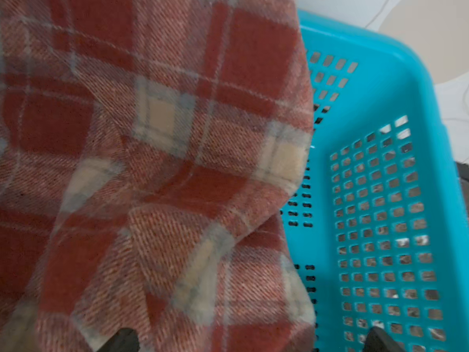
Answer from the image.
To shove the cloth at pixel column 90, row 145 toward the middle of the image, which side of it do you press on, left or right?
left
Suppose the image is mirrored across its horizontal midline. Is the cloth at pixel column 90, row 145 then left or right of centre?
left
Ignoring the half of the frame that the part of the teal basket at pixel column 376, row 215 is in, which half remains to look at, right or left?
left
Panning which way, right or left, would carry the teal basket at pixel column 376, row 215 out of view before it ever reaches the centre?
left
